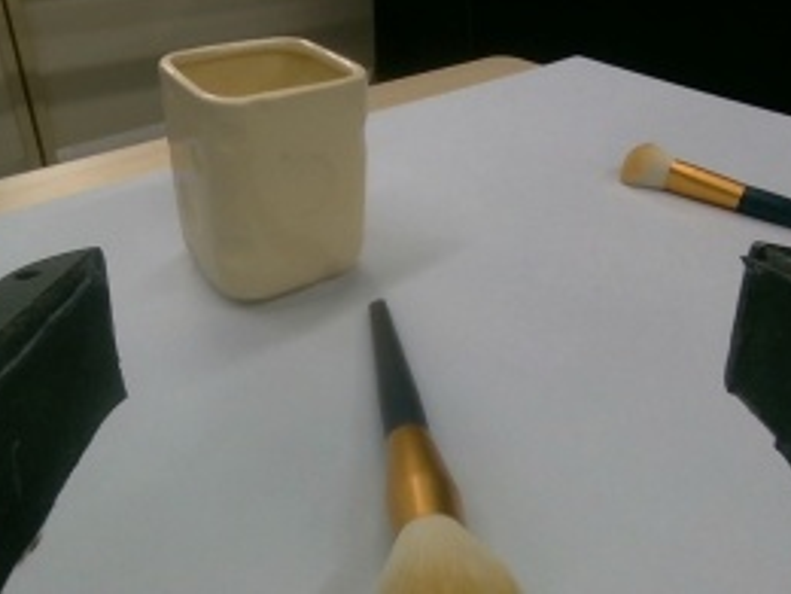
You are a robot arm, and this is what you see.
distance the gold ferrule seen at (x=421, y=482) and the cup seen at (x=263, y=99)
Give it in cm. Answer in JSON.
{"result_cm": 16.1}
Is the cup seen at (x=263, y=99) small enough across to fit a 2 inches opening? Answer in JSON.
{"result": false}
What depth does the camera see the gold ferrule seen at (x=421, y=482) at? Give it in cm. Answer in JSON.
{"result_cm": 21.2}
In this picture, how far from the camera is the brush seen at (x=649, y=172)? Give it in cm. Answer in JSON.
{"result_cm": 43.9}
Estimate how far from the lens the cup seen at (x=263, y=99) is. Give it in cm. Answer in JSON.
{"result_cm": 27.5}
